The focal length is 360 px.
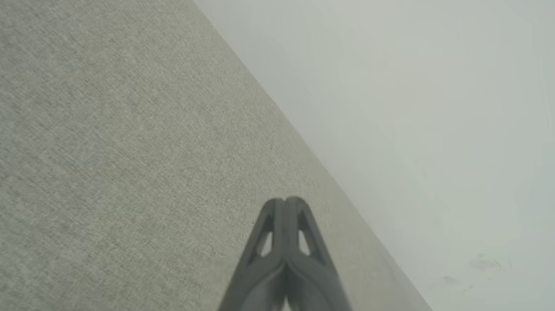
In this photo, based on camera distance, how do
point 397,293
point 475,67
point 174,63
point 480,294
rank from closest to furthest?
point 174,63 < point 397,293 < point 475,67 < point 480,294

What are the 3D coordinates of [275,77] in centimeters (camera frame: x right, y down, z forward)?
(-0.3, -14.0, 65.6)

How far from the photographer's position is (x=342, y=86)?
0.641 m

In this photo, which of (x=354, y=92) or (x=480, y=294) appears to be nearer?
(x=354, y=92)

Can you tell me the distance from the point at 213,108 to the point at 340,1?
0.367 meters

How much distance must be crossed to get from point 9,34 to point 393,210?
2.376ft

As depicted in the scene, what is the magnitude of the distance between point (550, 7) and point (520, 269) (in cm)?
59.7

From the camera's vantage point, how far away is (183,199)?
0.747ft

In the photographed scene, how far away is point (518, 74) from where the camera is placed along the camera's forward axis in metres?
0.574

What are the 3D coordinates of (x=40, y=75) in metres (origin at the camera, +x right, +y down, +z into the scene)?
(-0.120, -0.041, 0.190)

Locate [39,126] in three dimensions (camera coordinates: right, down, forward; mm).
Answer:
(-114, -14, 177)

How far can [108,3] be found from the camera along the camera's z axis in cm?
25.9

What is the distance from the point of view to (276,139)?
0.369 m

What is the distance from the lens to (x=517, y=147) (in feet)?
2.102

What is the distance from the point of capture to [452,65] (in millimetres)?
586

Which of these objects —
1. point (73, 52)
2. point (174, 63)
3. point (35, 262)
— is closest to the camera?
point (35, 262)

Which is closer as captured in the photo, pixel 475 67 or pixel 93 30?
pixel 93 30

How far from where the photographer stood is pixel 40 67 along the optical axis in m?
0.191

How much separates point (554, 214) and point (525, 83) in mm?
320

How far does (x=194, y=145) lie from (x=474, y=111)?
546 mm

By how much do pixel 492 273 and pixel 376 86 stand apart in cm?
57.2

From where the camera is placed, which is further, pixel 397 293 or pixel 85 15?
pixel 397 293

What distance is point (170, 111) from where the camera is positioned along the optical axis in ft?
0.840
